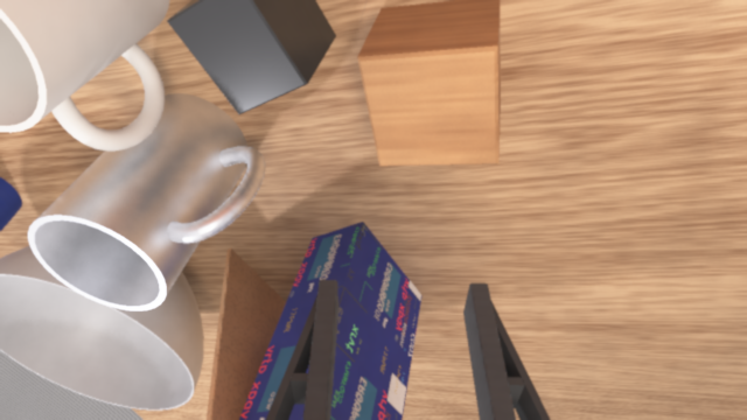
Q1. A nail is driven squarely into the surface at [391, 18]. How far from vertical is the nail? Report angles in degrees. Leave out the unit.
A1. 90

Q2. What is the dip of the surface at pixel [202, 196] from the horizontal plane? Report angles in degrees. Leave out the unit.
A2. 90

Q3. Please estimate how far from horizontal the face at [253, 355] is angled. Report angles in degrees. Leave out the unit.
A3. 64

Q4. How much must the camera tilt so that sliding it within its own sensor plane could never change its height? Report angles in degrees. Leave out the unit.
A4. 44

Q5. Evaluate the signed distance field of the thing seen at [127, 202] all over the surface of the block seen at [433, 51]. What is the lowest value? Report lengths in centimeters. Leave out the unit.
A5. 7

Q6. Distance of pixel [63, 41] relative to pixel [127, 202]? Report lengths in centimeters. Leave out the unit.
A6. 8

